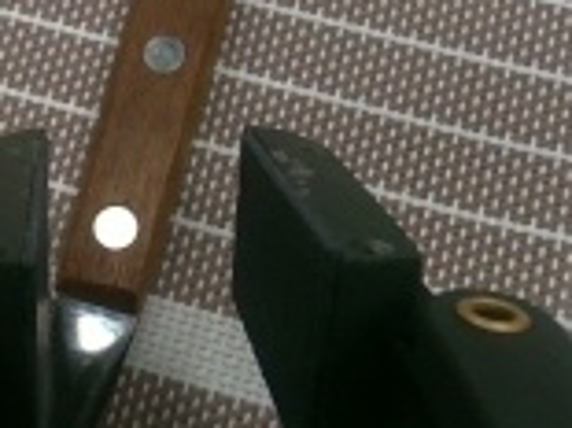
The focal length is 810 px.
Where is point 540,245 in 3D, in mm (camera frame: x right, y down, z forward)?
(37, 5, 135)

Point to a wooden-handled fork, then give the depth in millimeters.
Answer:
(164, 49), 119 millimeters

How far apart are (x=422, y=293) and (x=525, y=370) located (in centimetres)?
1.2

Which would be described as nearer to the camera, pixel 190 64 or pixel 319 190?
pixel 319 190

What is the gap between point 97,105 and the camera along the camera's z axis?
12.6 centimetres

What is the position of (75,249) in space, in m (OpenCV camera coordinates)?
(-0.030, 0.005, 0.111)

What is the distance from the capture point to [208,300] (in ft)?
0.405

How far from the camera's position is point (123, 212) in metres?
0.113

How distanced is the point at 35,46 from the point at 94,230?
0.036 m

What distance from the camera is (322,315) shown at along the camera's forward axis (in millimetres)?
78

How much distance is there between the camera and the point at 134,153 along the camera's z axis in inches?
4.53

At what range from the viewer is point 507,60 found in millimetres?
141

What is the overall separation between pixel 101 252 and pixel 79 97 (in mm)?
29

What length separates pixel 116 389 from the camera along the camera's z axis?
11.8cm

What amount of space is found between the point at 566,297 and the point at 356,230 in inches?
2.56

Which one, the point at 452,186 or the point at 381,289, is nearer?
the point at 381,289

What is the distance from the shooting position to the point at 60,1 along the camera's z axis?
12.9cm
